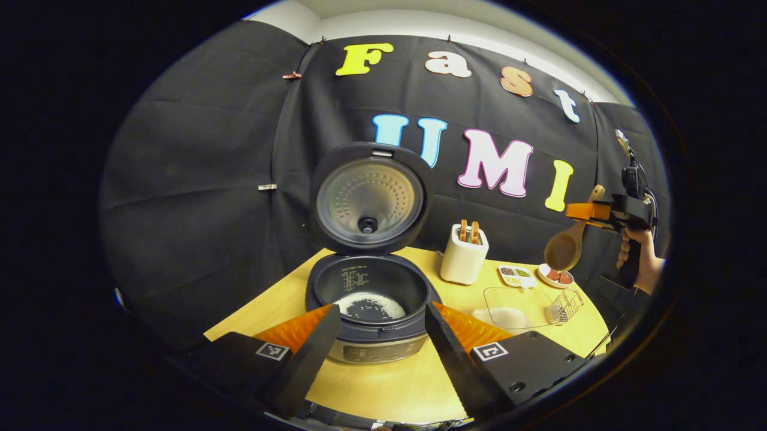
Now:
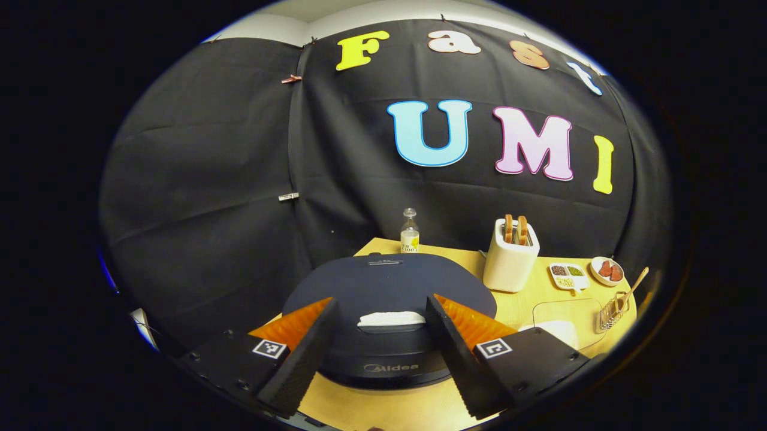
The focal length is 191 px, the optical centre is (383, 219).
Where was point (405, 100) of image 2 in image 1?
[391, 113]
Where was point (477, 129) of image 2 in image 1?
[447, 146]
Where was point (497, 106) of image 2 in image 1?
[468, 128]
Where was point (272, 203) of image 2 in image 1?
[252, 191]
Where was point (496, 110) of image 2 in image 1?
[467, 131]
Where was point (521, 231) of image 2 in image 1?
[474, 233]
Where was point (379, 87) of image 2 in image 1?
[370, 97]
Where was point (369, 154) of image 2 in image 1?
hidden
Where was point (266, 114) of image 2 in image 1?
[262, 105]
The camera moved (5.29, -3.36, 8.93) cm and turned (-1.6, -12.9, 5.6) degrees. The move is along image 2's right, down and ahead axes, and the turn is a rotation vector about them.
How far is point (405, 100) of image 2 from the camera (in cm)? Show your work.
In image 1: (391, 113)
Lens distortion: too large to triangulate
Estimated depth ~ 63.3 cm
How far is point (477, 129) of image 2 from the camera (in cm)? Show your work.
In image 1: (447, 146)
Lens distortion: too large to triangulate
Estimated depth ~ 57.7 cm
